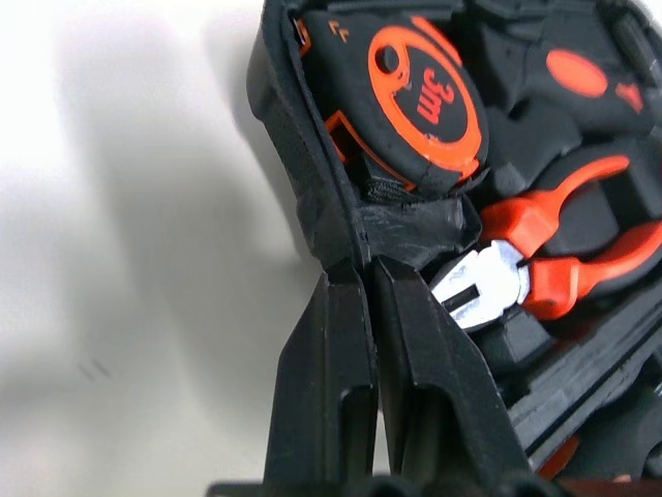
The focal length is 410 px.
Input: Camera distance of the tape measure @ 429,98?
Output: About 12.0cm.
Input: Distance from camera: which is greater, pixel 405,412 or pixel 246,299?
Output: Pixel 246,299 lies farther out.
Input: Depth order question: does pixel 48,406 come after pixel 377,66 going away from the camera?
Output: nope
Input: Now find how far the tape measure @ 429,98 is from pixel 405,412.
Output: About 9.2cm apart.
